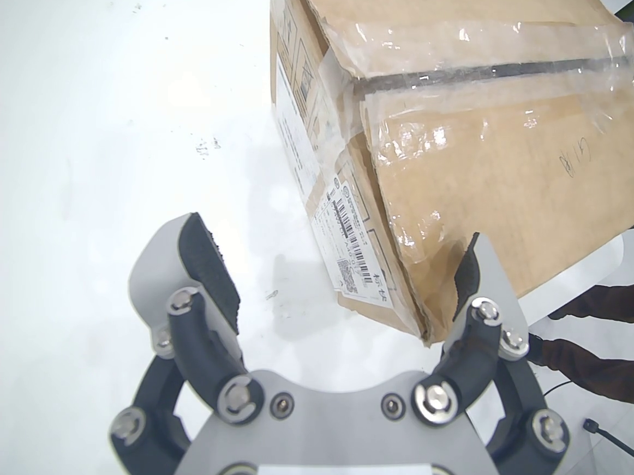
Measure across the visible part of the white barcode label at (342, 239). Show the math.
Real span ≈ 8.3 cm
Edge pixels: (324, 193), (367, 302)
Apparent span = √((367 - 324)² + (302 - 193)²) = 117 px
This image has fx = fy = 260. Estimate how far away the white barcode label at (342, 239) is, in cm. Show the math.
Depth = focal length · real span / apparent span = 260 · 8.3 / 117 = 18.4 cm
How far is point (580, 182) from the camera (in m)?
0.160
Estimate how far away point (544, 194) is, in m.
0.147
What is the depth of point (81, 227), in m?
0.225
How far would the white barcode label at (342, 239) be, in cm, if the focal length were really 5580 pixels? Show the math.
Depth = focal length · real span / apparent span = 5580 · 8.3 / 117 = 395.8 cm
